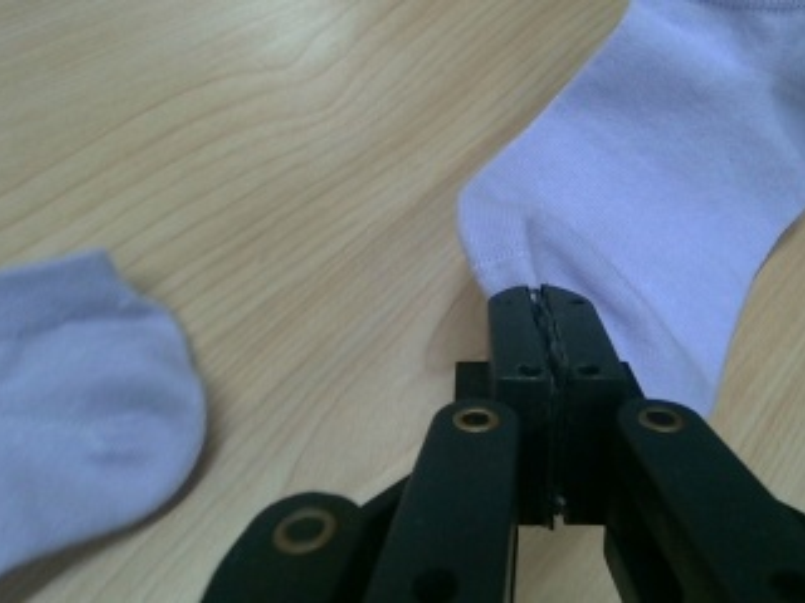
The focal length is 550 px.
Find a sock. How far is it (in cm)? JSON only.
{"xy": [76, 398], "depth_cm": 13.2}
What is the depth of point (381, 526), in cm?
6.2
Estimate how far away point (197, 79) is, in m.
0.190
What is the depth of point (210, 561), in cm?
12.5
